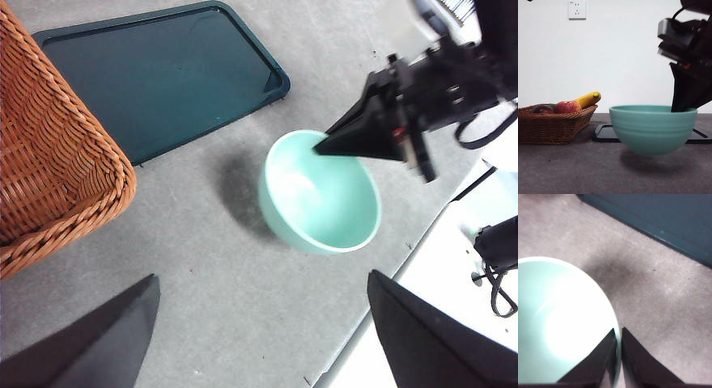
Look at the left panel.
- Are my fingertips within 110 mm of the bowl at (320, 194)? Yes or no?
- no
- Where does the tray at (161, 73) sit relative to the end effector, in its frame, along all three axes?
- left by 115 mm, up by 54 mm, forward by 321 mm
- does the basket at (49, 162) fall within 160 mm of gripper tips
Yes or no?
- no
